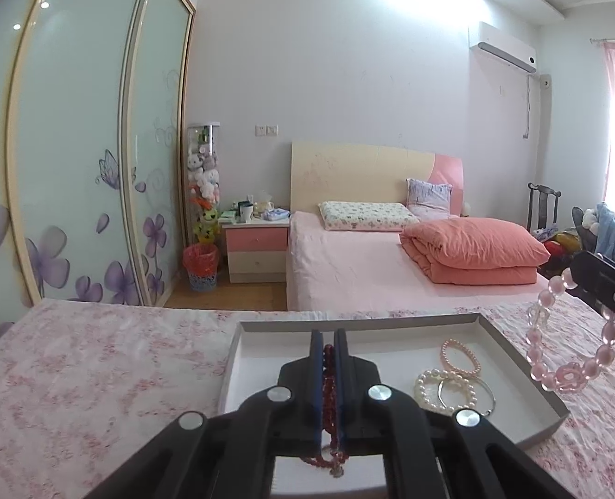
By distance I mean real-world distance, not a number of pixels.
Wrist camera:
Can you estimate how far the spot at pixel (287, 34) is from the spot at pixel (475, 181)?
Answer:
2.10 m.
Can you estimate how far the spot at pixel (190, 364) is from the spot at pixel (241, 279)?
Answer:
1.78 m.
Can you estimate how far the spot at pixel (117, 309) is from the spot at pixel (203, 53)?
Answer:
2.23 m.
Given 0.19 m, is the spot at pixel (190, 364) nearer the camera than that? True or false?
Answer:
False.
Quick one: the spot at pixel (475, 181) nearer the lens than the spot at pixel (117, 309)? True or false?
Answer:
False.
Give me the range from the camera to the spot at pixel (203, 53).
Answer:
1.76 m.
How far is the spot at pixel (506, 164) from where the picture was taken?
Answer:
2.25 m.
